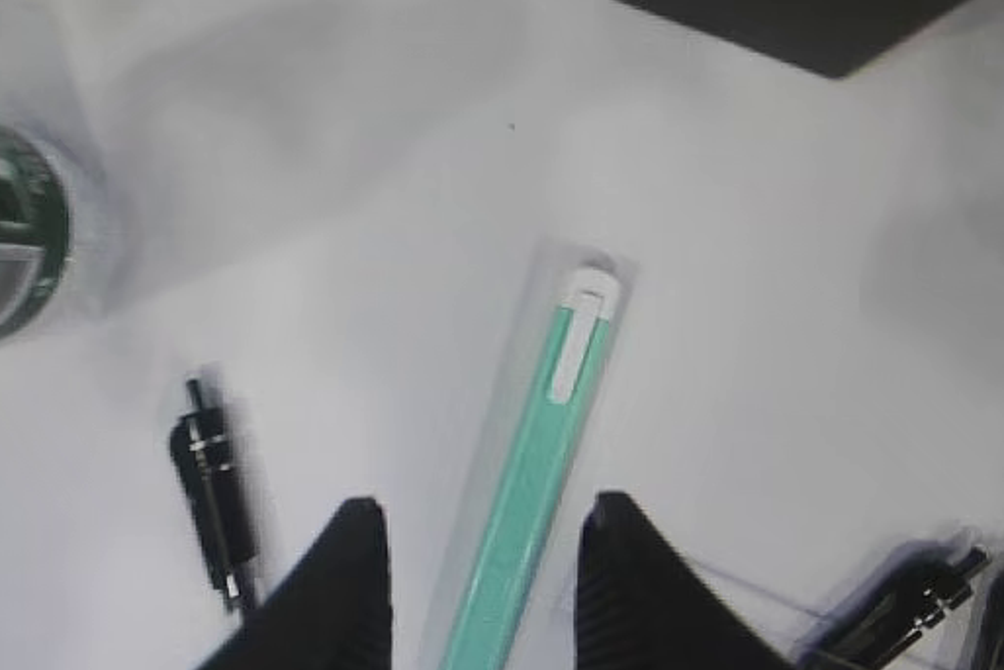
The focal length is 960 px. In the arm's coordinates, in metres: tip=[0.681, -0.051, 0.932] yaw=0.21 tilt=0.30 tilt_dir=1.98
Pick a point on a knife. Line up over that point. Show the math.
Knife: at (533, 494)
Spot straight below the gripper: (499, 343)
Offset right in the image ~ 0.009 m
Offset up in the image ~ -0.039 m
Image right, in the arm's axes = (cos(yaw), sin(yaw)) = (cos(0.21), sin(0.21)) = (0.978, 0.208)
Image up, in the arm's axes = (-sin(yaw), cos(yaw)) = (-0.208, 0.978)
Move = offset right * image right + offset up * image up = 0.009 * (0.978, 0.208) + (-0.039) * (-0.208, 0.978) = (0.017, -0.036) m
Target = tip + move = (0.681, -0.051) + (0.017, -0.036) = (0.698, -0.087) m
Distance to move = sqrt(0.017**2 + (-0.036)**2) = 0.040 m
Lined up to begin with (within 0.02 m)? 0.040 >= 0.02, so no
